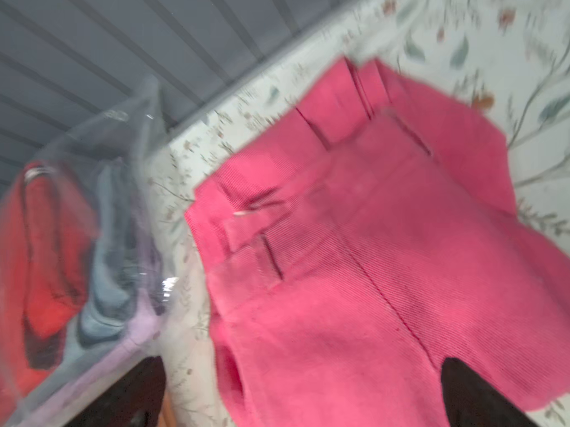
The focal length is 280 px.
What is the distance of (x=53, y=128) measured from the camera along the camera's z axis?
0.417 metres

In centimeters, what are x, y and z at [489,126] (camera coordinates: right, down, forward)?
(15.6, -6.2, 20.1)

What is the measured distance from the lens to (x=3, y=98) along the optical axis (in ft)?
1.218

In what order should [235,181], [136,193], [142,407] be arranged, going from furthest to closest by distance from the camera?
[136,193] → [235,181] → [142,407]

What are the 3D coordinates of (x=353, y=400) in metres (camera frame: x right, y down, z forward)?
(0.042, 0.106, 0.165)

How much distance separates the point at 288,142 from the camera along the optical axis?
26.9 centimetres

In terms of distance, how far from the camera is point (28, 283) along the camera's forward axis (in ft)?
1.037

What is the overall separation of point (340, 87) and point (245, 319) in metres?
0.207

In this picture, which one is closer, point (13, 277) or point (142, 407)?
point (142, 407)

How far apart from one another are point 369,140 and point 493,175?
93 mm

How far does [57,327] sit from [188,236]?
14.3cm

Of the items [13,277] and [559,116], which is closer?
[559,116]

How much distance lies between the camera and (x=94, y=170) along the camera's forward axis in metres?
0.387

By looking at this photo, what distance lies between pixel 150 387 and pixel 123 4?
350 millimetres

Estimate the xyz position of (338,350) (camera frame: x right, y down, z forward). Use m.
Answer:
(0.035, 0.082, 0.177)

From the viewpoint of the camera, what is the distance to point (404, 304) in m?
0.164

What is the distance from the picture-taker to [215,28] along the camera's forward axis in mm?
330

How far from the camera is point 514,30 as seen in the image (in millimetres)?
216

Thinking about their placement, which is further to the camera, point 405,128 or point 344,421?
point 405,128

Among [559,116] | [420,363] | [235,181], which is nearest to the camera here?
[420,363]

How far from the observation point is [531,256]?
0.155 m

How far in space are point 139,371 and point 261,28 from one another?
1.155 feet

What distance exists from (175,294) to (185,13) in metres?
0.288
